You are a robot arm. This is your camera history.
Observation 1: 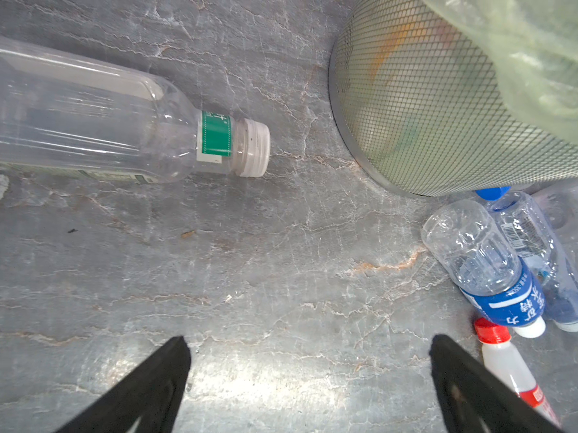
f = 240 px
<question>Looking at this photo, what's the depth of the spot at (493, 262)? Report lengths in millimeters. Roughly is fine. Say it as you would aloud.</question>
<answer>two hundred eighteen millimetres</answer>
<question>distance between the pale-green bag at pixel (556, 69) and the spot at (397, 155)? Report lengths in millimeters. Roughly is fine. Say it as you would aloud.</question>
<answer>one hundred twenty-two millimetres</answer>
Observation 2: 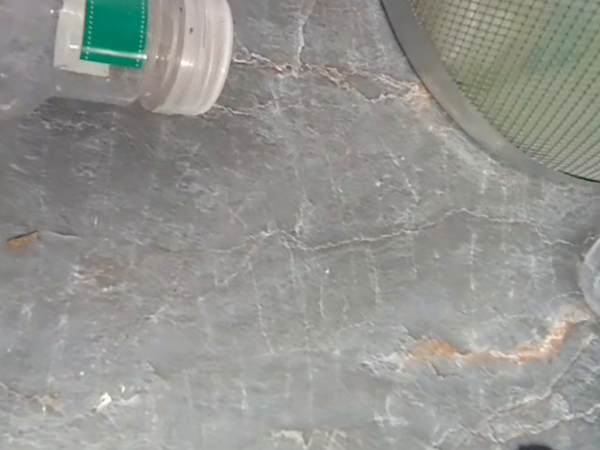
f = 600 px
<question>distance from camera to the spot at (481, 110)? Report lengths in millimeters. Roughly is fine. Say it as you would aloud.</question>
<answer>two hundred fifty-three millimetres</answer>
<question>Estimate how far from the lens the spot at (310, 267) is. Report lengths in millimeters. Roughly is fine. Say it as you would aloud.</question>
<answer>two hundred thirty-nine millimetres</answer>
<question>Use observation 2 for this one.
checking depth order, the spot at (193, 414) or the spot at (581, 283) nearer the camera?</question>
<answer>the spot at (193, 414)</answer>
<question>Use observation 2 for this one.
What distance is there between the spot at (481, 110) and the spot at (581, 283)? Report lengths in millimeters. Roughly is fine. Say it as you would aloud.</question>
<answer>eighty-nine millimetres</answer>
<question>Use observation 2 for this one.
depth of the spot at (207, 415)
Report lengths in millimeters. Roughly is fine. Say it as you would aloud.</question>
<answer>two hundred twenty millimetres</answer>
